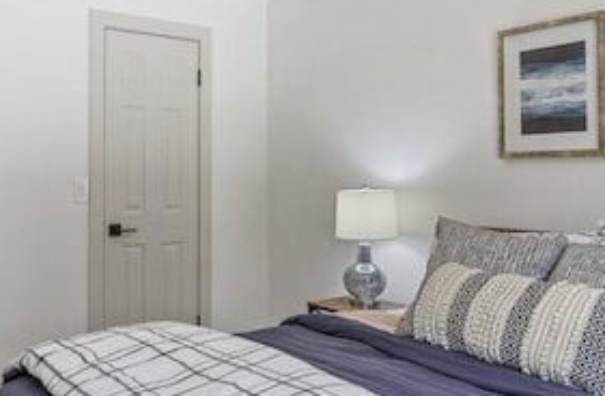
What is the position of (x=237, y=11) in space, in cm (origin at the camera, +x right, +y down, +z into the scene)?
(-41, -116, 416)

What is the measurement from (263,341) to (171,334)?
0.34 meters

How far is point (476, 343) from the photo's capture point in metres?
2.02

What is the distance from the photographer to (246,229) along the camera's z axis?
424 centimetres

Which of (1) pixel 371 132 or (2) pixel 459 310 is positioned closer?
(2) pixel 459 310

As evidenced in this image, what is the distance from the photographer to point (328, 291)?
388cm

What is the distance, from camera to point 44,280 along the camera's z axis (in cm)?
339

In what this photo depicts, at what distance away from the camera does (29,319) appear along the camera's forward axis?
132 inches

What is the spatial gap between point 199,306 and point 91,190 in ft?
3.25

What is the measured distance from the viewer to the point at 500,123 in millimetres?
3025

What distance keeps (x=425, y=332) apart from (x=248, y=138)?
2.30m

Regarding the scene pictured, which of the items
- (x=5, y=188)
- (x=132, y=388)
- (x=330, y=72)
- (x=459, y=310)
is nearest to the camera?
(x=132, y=388)

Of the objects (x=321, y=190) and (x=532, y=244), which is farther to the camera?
(x=321, y=190)

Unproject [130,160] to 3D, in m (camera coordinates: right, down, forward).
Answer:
(-0.97, -0.21, 3.70)

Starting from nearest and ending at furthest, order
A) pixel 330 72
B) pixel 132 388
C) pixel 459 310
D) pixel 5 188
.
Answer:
pixel 132 388
pixel 459 310
pixel 5 188
pixel 330 72

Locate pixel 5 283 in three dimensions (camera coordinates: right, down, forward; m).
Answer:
(-1.48, 0.42, 3.26)

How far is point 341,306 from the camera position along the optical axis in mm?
3308

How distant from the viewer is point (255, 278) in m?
4.30

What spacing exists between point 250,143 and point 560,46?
6.53 ft

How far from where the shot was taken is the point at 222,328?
4.15 metres

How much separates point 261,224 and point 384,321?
70.8 inches

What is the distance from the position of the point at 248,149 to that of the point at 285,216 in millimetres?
476

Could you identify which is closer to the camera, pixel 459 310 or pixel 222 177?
pixel 459 310
